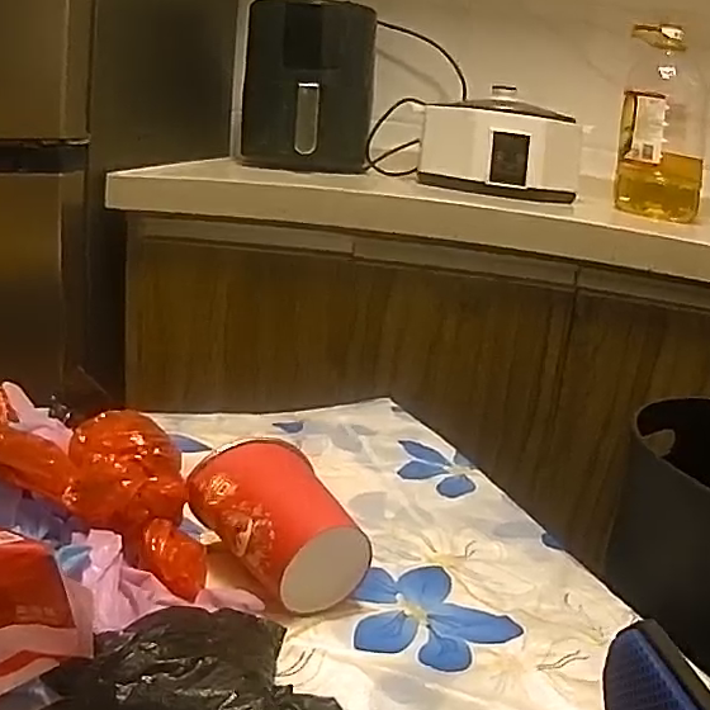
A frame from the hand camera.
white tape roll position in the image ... white tape roll not found
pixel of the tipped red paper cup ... 278,525
